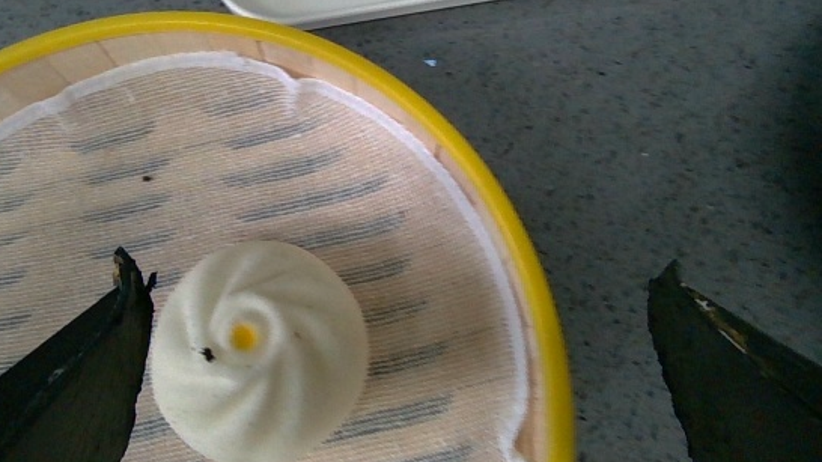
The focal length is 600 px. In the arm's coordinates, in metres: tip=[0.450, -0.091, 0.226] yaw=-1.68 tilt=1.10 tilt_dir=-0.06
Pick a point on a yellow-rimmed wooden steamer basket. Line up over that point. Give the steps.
Yellow-rimmed wooden steamer basket: at (170, 136)
Going straight down, the gripper lands at: (392, 398)
Error right in the picture ≈ -0.071 m
Error up in the picture ≈ 0.083 m
Picture right, in the arm's axes = (cos(yaw), sin(yaw)) = (cos(-1.68), sin(-1.68)) = (-0.109, -0.994)
Picture up, in the arm's axes = (-sin(yaw), cos(yaw)) = (0.994, -0.109)
Move = error right × picture right + error up × picture up = -0.071 × (-0.109, -0.994) + 0.083 × (0.994, -0.109) = (0.090, 0.062) m
Goal = tip + move = (0.450, -0.091) + (0.090, 0.062) = (0.540, -0.029) m
Distance to move = √(0.090² + 0.062²) = 0.109 m
Lined up already (within 0.02 m)? 0.109 ≥ 0.02, so no
